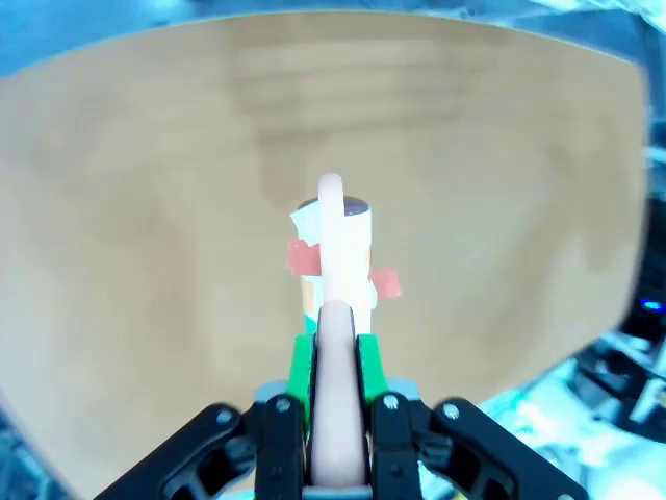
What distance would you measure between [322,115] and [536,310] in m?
0.474

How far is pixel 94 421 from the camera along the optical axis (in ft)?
1.212

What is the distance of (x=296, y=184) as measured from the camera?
1.192 feet

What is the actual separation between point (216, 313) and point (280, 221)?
0.383ft

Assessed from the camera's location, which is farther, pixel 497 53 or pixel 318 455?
pixel 497 53

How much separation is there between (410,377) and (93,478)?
0.489 m

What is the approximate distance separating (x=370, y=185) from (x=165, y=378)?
312 mm

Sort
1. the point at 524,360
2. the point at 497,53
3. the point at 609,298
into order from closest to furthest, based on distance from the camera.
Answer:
the point at 497,53 → the point at 524,360 → the point at 609,298

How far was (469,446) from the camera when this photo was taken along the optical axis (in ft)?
0.302

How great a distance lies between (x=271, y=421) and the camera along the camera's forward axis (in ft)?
0.342

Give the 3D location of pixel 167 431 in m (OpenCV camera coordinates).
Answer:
(-0.207, 0.220, 0.407)

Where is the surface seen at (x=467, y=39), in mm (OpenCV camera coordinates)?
(159, -254, 372)

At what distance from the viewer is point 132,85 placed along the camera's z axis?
280mm

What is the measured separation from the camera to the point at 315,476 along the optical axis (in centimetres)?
9.8

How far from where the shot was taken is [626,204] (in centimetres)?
59.3

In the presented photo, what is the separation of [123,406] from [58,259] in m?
0.192

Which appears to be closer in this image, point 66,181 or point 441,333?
point 66,181

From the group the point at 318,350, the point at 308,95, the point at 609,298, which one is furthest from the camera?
the point at 609,298

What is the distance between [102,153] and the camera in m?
0.289

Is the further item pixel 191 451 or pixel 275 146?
pixel 275 146

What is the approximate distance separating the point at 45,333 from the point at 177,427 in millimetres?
197

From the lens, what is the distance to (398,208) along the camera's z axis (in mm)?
411

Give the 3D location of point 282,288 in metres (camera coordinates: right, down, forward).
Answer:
(-0.052, 0.034, 0.395)
